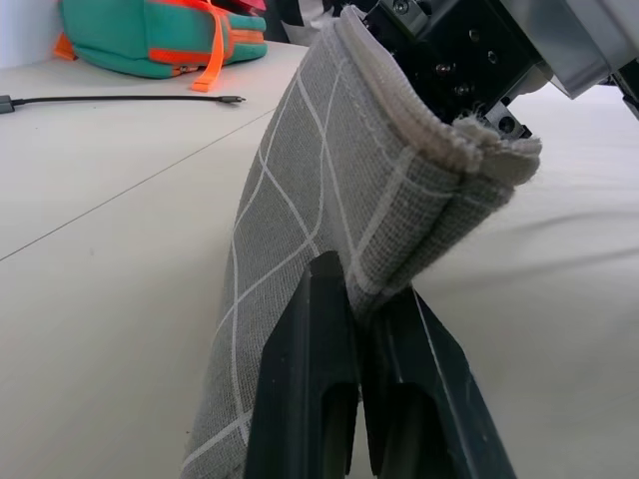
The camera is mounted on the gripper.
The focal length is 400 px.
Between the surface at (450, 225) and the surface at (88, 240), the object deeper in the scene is the surface at (88, 240).
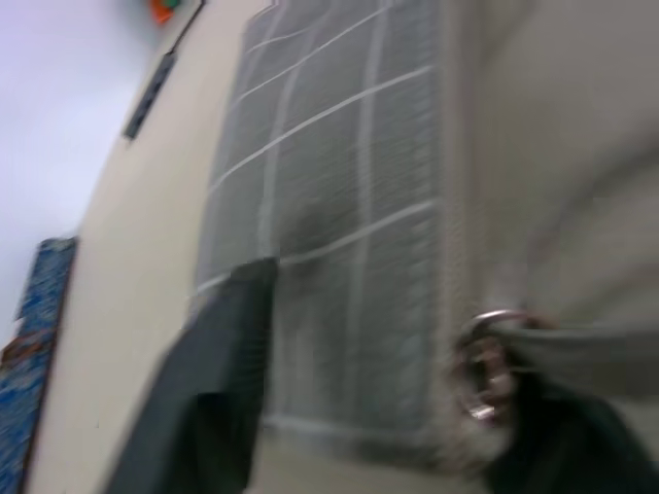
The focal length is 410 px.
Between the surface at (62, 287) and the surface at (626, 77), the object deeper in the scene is the surface at (62, 287).
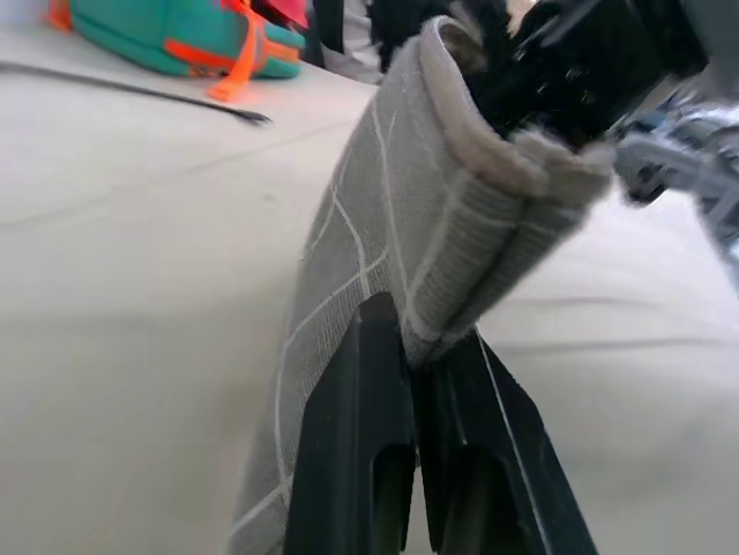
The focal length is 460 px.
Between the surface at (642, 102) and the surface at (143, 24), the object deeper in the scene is the surface at (143, 24).
